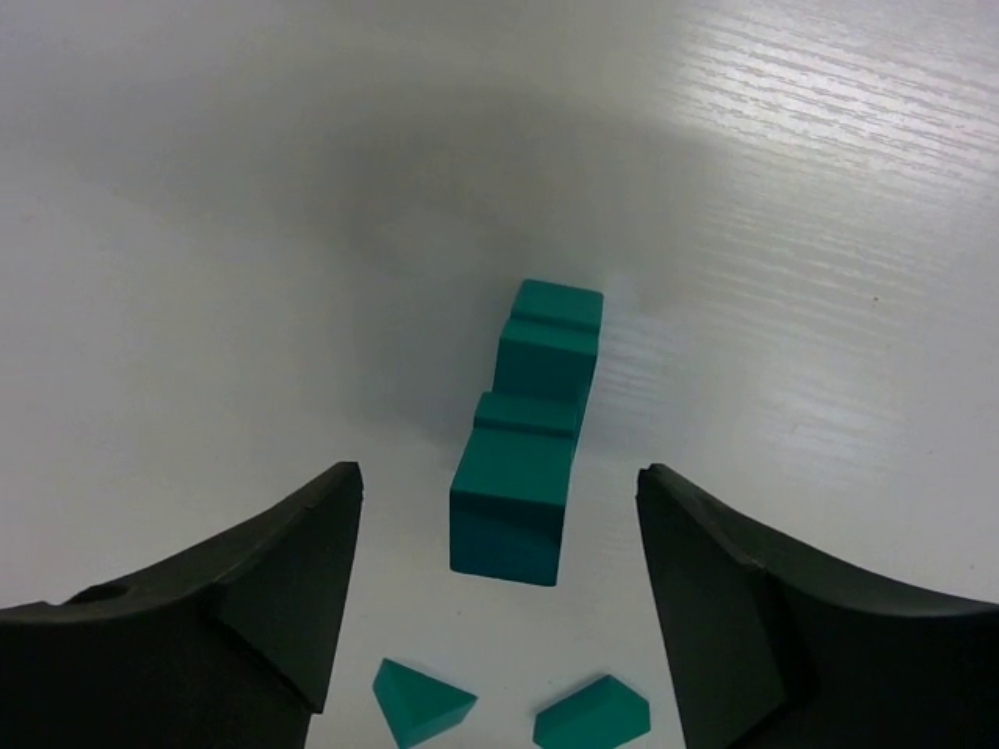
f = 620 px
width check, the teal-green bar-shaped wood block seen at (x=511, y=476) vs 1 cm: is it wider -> yes
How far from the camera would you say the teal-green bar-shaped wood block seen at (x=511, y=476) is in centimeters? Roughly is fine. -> 14
